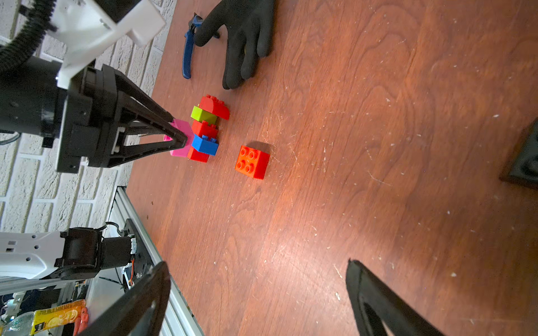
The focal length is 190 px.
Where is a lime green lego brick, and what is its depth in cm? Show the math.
Position in the image: (200, 116)
Endpoints: (192, 111), (215, 122)
Size in the image = √((215 − 192)² + (122 − 111)²) = 25 px
True size ≈ 4.2 cm
Distance = focal length × true size / size in the image = 190 × 4.2 / 25 = 31.9 cm
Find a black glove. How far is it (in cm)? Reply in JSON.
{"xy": [245, 16], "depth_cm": 28.2}
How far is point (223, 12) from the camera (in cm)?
30.8
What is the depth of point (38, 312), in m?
0.58
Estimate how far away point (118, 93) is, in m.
0.16
